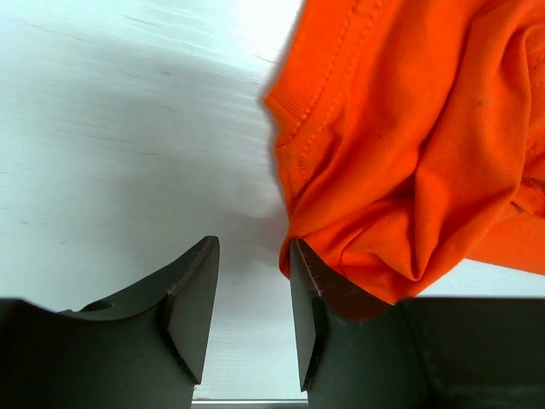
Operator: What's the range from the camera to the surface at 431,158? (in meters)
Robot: 0.142 meters
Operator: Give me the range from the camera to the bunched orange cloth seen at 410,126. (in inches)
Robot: 5.3 inches
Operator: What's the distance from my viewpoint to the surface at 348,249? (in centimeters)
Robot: 15.5 centimeters
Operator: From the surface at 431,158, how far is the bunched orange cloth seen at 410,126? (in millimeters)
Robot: 18 millimeters
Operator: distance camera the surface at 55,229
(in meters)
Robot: 0.151 meters
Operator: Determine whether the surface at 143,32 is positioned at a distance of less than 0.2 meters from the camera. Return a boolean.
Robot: True
